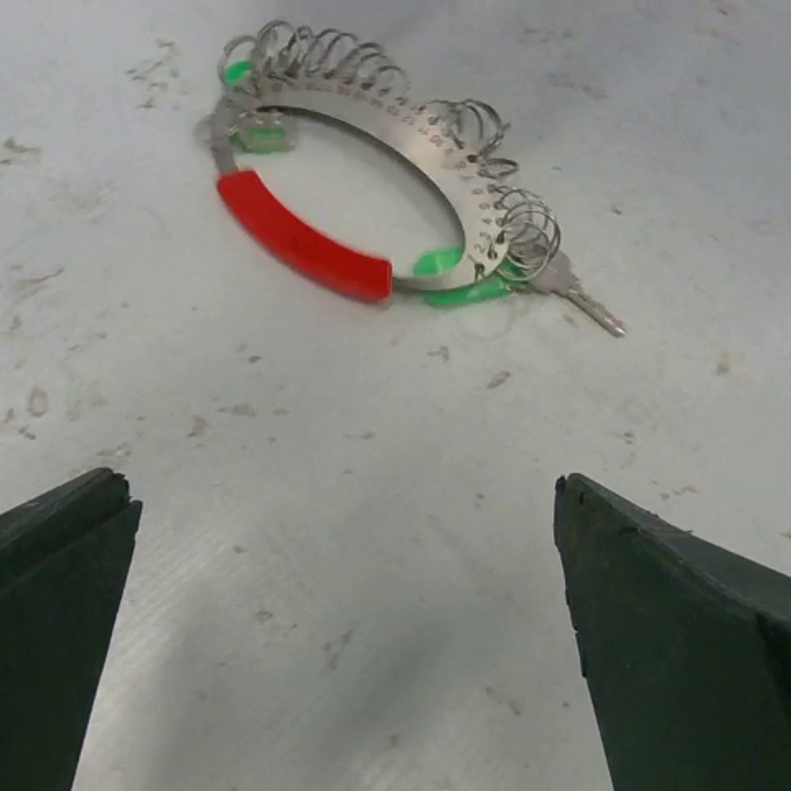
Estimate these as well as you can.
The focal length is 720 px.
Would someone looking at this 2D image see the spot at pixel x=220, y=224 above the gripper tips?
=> Yes.
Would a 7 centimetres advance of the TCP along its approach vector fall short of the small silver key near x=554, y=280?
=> Yes.
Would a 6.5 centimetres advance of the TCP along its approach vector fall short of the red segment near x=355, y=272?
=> Yes.
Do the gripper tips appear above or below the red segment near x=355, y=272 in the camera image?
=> Below.
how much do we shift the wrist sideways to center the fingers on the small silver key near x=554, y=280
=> 8.2 centimetres to the right.
